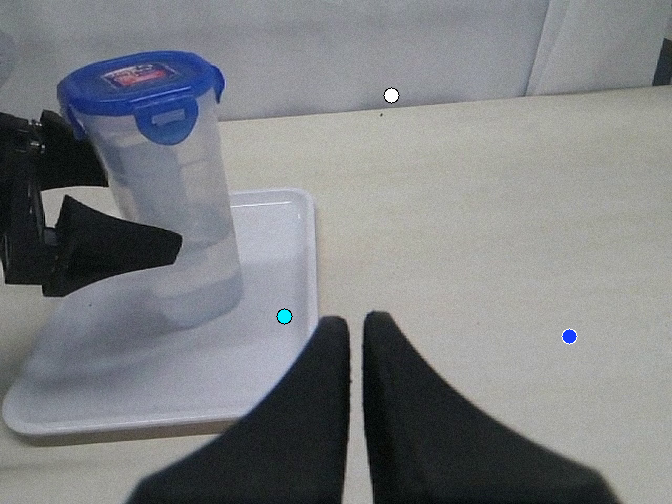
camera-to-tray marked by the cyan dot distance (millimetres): 389
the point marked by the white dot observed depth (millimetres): 707
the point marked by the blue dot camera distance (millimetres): 359
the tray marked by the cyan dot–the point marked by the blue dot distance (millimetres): 202
